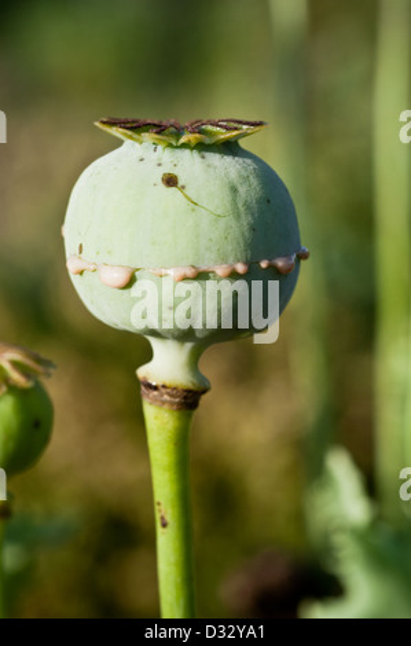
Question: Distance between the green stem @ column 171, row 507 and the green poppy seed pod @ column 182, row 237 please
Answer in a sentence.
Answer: distance from the green stem @ column 171, row 507 to the green poppy seed pod @ column 182, row 237 is roughly 5.1 centimeters

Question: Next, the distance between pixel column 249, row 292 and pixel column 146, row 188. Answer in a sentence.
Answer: From pixel column 249, row 292 to pixel column 146, row 188 it is 2.5 centimeters.

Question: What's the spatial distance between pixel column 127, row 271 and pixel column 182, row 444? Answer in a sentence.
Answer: The actual distance between pixel column 127, row 271 and pixel column 182, row 444 is close to 3.7 centimeters.

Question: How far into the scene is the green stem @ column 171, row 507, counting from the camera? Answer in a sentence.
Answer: Seen from the camera, the green stem @ column 171, row 507 lies at a depth of 24.2 centimeters.

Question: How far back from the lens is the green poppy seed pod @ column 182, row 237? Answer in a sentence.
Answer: The green poppy seed pod @ column 182, row 237 sits 22.4 centimeters from the camera.

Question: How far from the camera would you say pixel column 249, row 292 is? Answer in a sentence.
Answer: From where the picture was taken, pixel column 249, row 292 is about 23.1 centimeters away.

